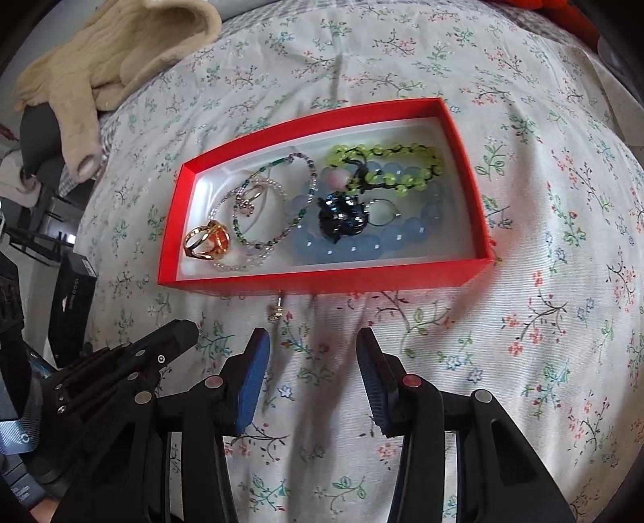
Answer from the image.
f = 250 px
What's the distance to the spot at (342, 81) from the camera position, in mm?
Roughly 200 mm.
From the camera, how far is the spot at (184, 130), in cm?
It's 26.4 cm away.
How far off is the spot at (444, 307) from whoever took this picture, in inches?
It's roughly 5.1 in from the lens.
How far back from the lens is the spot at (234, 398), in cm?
Looks like 7.2 cm.
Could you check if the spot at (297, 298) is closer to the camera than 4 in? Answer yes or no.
No
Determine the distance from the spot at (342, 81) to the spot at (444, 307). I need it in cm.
My estimate is 23.3 cm.
